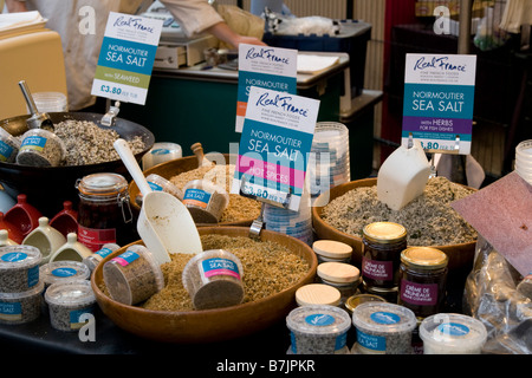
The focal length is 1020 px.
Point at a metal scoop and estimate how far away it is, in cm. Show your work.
Position in the image: (34, 111)
Opposite edges: (19, 82), (47, 130)
Apparent size = sqrt((47 - 19)^2 + (130 - 82)^2) = 56 px
True size ≈ 11.0 cm
Depth = focal length * true size / apparent size = 1020 * 11.0 / 56 = 200.4 cm
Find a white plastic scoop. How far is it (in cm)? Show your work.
Position in the image: (161, 215)
Opposite edges: (117, 139), (182, 252)
Apparent size = sqrt((182 - 117)^2 + (252 - 139)^2) = 130 px
True size ≈ 21.1 cm
Depth = focal length * true size / apparent size = 1020 * 21.1 / 130 = 165.6 cm
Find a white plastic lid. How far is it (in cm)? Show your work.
Position in the image: (453, 331)
Opposite edges: (420, 327), (486, 334)
Apparent size = sqrt((486 - 420)^2 + (334 - 327)^2) = 66 px
True size ≈ 8.9 cm
Depth = focal length * true size / apparent size = 1020 * 8.9 / 66 = 137.5 cm
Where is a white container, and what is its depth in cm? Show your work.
Position in the image: (383, 328)
Opposite edges: (354, 325), (412, 332)
Apparent size = sqrt((412 - 354)^2 + (332 - 325)^2) = 58 px
True size ≈ 7.9 cm
Depth = focal length * true size / apparent size = 1020 * 7.9 / 58 = 138.9 cm
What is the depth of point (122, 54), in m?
2.108
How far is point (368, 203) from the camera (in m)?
1.758
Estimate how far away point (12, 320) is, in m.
1.569
